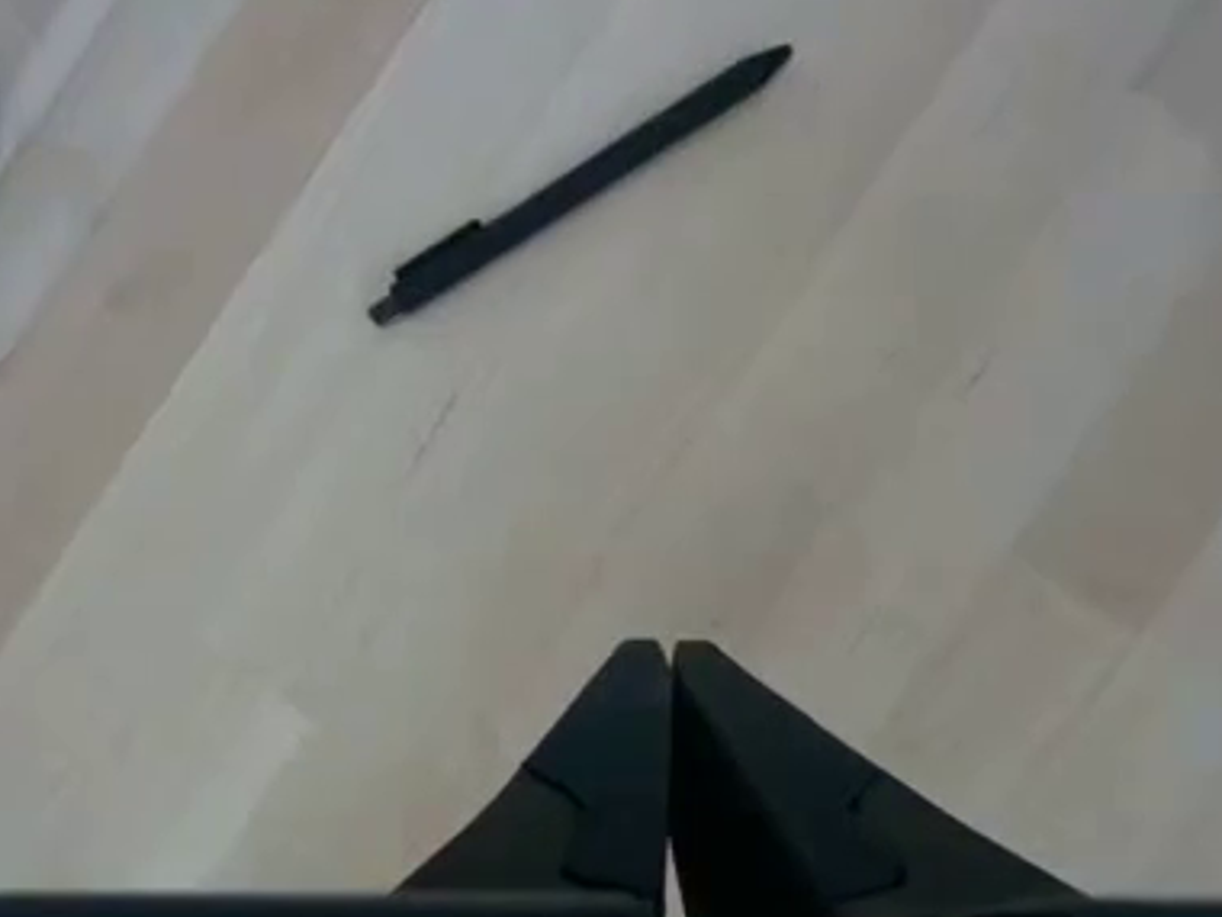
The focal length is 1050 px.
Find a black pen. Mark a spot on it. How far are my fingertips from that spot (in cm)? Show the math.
Where the fingertips would meet: at (662, 707), depth: about 11.0 cm
Black pen: at (480, 242), depth: about 31.0 cm
Forward = object depth - fingertip depth = 31.0 - 11.0 = 20.0 cm
Right of the fingertips: about -3.6 cm
Down from the fingertips: about -10.3 cm
Total distance = sqrt(forward^2 + right^2 + down^2) = sqrt(20.0^2 + (-3.6)^2 + (-10.3)^2) = 22.8 cm
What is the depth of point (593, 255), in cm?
31.1
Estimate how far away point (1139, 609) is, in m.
0.307
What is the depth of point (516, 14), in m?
0.311
